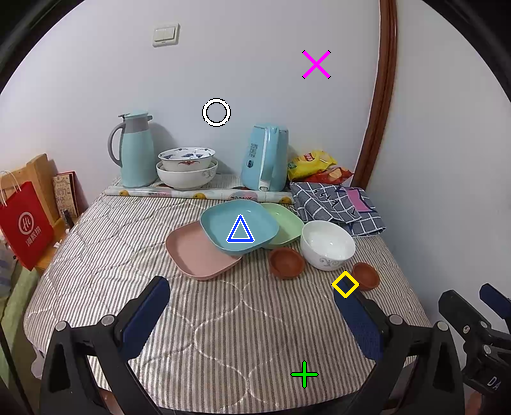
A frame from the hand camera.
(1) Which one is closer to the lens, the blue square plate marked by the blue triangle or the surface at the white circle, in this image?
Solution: blue square plate marked by the blue triangle
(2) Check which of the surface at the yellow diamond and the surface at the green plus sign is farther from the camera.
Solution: surface at the green plus sign
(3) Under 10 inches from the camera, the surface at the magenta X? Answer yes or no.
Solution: No
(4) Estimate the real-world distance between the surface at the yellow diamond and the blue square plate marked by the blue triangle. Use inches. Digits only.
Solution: 12.6
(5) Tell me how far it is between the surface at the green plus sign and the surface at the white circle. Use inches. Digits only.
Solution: 28.5
